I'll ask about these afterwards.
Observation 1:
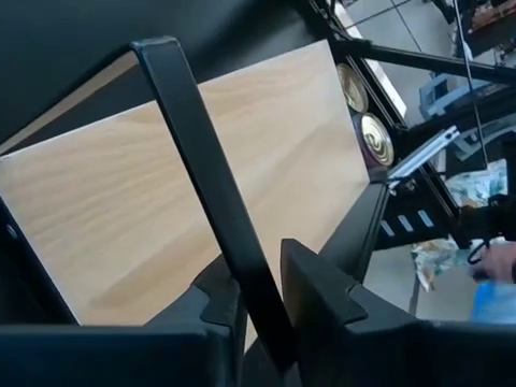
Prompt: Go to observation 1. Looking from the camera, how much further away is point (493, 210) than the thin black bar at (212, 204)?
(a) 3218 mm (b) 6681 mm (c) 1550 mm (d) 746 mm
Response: d

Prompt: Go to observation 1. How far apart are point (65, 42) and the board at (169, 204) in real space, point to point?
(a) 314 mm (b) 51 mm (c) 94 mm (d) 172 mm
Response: d

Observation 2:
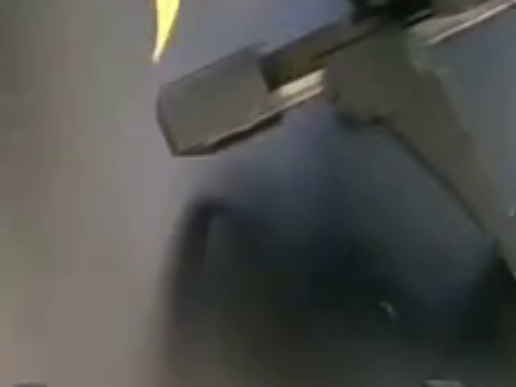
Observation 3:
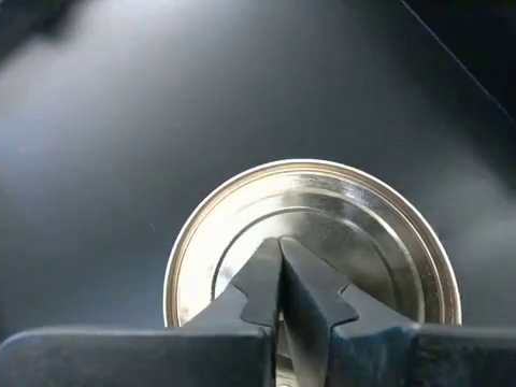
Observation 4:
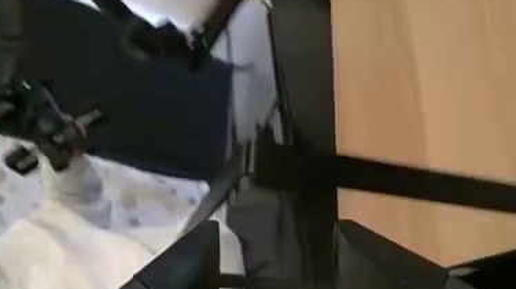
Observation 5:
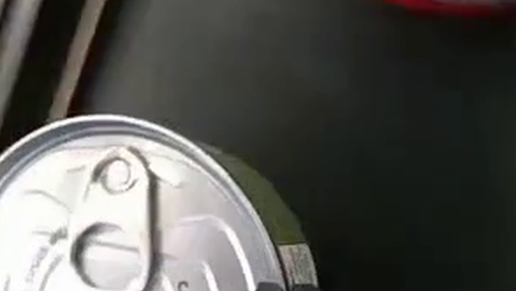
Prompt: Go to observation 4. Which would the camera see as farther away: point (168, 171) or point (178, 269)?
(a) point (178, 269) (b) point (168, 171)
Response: b

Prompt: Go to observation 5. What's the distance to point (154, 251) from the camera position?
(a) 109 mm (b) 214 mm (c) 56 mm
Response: a

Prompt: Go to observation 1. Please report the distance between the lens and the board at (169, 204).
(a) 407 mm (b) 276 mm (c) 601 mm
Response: b

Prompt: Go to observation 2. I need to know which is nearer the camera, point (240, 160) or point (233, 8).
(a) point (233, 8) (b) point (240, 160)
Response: b

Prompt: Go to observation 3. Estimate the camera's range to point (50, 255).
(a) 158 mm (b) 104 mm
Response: a

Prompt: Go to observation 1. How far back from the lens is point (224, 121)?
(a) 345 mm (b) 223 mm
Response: a

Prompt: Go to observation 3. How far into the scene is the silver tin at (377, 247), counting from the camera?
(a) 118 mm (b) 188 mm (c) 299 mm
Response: a

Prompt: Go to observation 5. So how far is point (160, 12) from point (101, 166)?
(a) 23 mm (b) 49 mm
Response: b

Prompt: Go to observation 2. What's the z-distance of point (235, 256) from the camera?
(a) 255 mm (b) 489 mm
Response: a

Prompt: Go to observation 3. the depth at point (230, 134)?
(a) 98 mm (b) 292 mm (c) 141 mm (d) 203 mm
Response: c

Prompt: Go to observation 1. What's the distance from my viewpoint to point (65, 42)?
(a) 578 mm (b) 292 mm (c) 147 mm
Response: b

